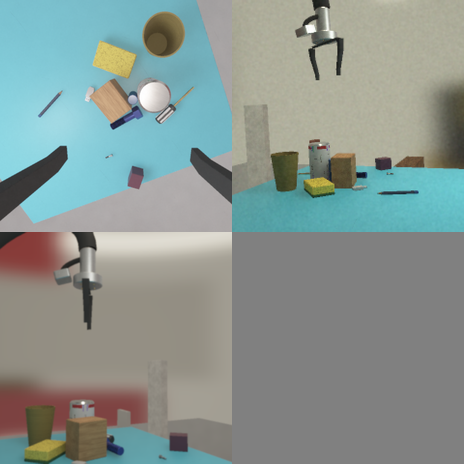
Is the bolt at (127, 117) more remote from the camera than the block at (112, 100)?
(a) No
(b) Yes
b
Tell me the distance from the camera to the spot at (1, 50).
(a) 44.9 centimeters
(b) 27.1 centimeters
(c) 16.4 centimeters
a
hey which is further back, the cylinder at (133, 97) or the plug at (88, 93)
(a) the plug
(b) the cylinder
a
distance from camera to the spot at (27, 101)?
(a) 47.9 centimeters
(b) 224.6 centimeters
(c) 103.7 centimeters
a
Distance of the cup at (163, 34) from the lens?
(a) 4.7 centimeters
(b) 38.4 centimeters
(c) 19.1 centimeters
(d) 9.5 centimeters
b
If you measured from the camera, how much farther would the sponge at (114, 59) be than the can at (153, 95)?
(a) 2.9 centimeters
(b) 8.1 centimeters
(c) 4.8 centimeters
b
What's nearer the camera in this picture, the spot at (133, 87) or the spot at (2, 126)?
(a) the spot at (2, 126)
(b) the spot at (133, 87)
b
